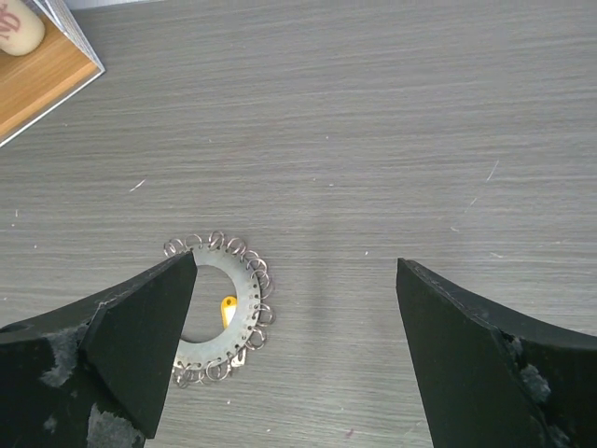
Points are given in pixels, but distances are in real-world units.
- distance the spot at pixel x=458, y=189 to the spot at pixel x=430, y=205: 3.5 cm
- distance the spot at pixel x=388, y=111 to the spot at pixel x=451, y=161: 9.8 cm
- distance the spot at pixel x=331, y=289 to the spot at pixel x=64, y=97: 49.5 cm
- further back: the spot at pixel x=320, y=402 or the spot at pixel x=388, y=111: The spot at pixel x=388, y=111
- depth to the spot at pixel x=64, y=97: 54.7 cm
